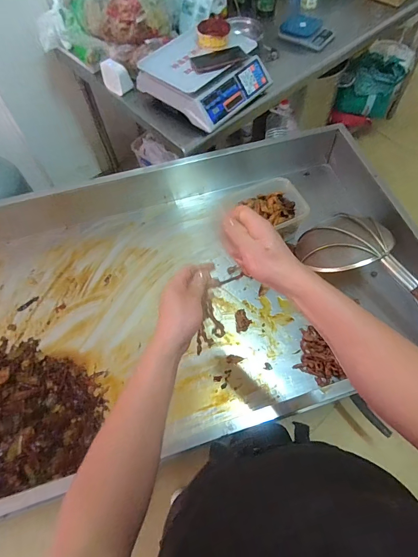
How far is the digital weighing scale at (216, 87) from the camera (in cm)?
103.3
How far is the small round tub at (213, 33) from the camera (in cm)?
101.4
